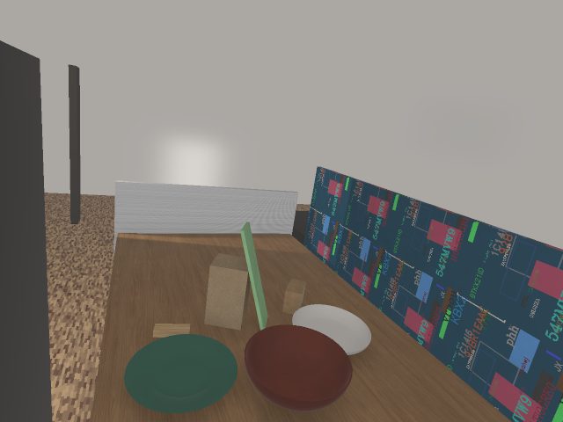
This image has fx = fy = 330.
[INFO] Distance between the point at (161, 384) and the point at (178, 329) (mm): 142
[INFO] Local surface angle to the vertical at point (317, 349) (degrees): 35
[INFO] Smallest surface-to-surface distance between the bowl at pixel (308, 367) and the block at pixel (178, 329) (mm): 152
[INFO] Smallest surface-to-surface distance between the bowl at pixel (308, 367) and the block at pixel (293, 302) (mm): 143
